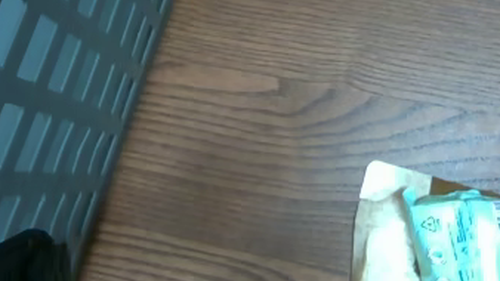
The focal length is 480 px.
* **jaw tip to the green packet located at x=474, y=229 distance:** 22.4 centimetres
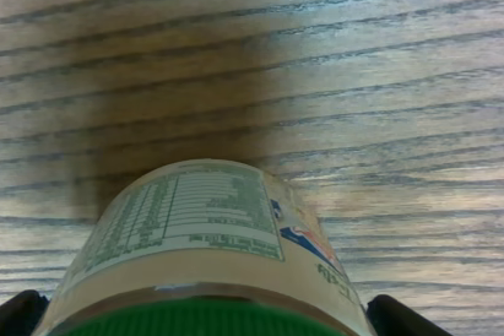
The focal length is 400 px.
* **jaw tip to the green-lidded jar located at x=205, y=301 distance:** 3.9 centimetres
